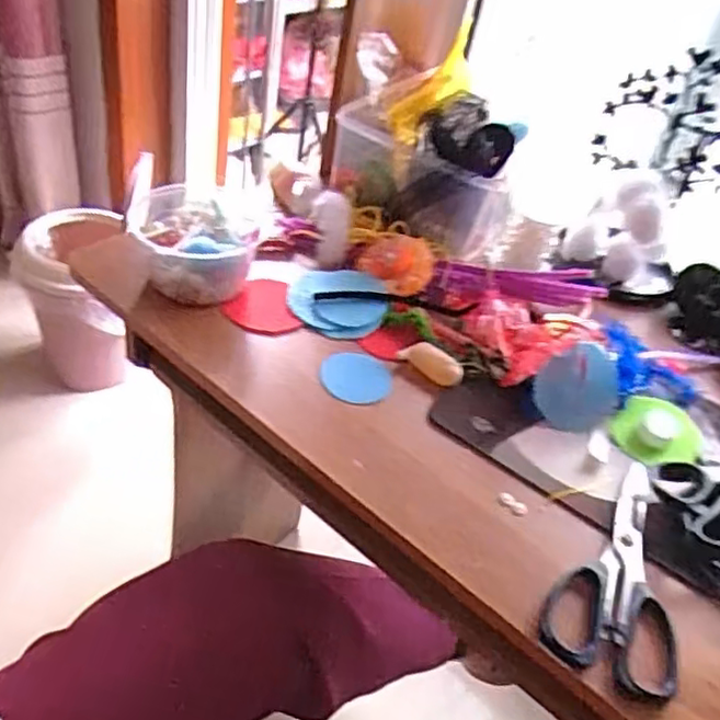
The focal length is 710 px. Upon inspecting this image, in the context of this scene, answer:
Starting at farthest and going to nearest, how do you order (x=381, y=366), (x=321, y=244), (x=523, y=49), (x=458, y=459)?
(x=523, y=49)
(x=321, y=244)
(x=381, y=366)
(x=458, y=459)

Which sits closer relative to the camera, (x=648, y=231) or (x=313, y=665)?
(x=313, y=665)

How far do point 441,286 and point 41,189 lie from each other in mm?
1183

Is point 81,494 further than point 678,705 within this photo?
Yes

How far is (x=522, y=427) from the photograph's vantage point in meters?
0.559

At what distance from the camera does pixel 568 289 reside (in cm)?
66.8

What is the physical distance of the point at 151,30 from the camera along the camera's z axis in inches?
56.04

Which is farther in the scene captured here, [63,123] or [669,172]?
[63,123]

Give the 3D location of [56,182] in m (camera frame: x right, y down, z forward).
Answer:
(-0.637, -0.372, 1.493)

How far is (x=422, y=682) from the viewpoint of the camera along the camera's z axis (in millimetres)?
1413

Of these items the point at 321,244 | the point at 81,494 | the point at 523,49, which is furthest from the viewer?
the point at 81,494

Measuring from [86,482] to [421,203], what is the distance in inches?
36.36

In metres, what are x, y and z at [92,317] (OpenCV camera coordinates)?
(-0.482, -0.077, 1.276)

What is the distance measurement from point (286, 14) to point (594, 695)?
2053mm

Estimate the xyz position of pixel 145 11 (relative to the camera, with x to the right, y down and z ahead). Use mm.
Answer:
(-418, -678, 1393)

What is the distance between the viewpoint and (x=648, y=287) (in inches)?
30.00

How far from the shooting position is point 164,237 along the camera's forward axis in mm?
608

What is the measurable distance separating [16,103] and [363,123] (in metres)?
1.029

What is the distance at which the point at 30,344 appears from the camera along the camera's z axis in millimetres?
1458

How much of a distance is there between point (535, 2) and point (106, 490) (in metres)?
1.061

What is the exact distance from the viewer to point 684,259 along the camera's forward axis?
74.5 centimetres

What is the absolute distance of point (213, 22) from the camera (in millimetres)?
1478

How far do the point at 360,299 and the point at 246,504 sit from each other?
42.4 centimetres
